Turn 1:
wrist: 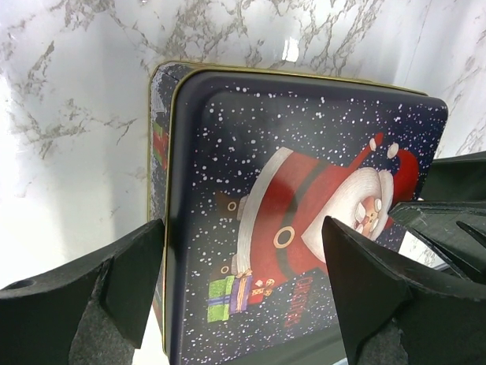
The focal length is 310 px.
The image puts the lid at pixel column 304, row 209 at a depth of 16 centimetres.
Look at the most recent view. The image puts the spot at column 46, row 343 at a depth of 6 centimetres.
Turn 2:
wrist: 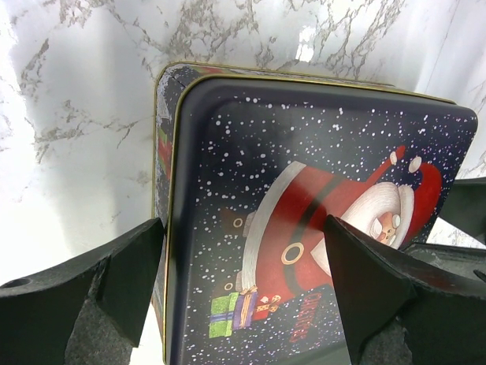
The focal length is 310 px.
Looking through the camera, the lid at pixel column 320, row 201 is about 14 centimetres away.
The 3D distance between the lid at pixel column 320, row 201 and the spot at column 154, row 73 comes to 10 centimetres.
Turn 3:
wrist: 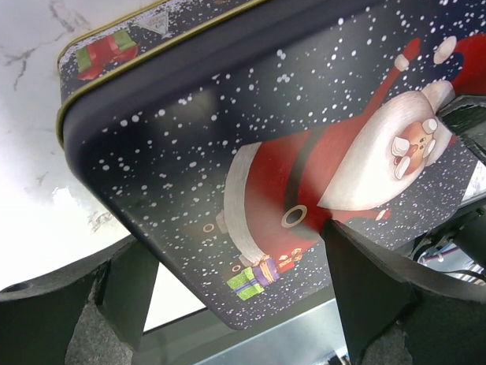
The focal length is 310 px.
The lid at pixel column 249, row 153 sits 10 centimetres from the camera.
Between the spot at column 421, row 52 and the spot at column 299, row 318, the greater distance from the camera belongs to the spot at column 299, row 318.
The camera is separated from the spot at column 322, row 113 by 10 centimetres.
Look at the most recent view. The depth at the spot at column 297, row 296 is 18 centimetres.
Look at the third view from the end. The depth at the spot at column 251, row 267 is 16 centimetres.
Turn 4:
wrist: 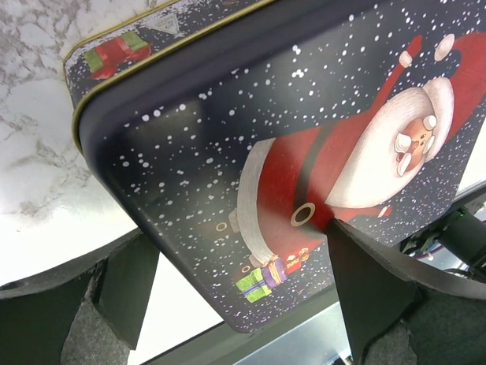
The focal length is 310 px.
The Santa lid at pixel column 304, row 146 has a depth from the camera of 10 centimetres.
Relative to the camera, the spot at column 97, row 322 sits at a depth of 9 centimetres.
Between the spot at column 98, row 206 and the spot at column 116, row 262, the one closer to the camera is the spot at column 116, row 262.
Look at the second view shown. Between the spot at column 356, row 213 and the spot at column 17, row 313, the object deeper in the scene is the spot at column 356, row 213.
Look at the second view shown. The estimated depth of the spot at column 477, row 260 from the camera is 16 centimetres.
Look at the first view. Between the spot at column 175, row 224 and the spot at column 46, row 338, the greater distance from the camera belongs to the spot at column 175, row 224.
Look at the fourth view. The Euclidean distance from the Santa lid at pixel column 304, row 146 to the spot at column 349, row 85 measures 2 centimetres.
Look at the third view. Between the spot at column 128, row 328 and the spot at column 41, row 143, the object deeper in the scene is the spot at column 41, row 143.
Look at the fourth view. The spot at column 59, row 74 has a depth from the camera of 11 centimetres.
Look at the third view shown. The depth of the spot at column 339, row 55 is 9 centimetres.
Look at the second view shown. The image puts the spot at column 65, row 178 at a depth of 15 centimetres.
